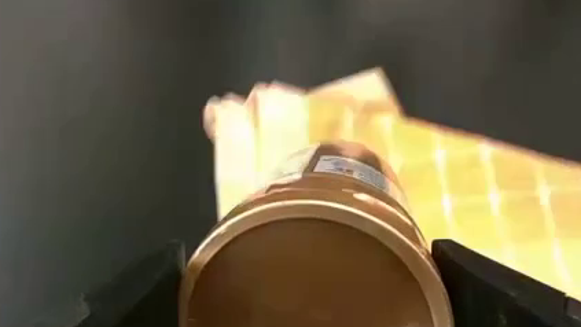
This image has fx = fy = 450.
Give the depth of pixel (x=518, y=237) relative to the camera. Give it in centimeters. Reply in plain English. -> From the viewpoint of this photo, pixel (x=518, y=237) is 29 centimeters away.
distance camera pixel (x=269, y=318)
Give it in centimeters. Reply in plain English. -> The range from the camera to pixel (x=269, y=318) is 9 centimeters.
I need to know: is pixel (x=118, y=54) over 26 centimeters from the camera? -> yes
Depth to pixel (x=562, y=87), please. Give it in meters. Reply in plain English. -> The depth of pixel (x=562, y=87) is 0.36 meters.
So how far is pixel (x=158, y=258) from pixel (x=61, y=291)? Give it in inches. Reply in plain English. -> The distance separating pixel (x=158, y=258) and pixel (x=61, y=291) is roughly 11 inches.
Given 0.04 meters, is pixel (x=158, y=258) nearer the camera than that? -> no
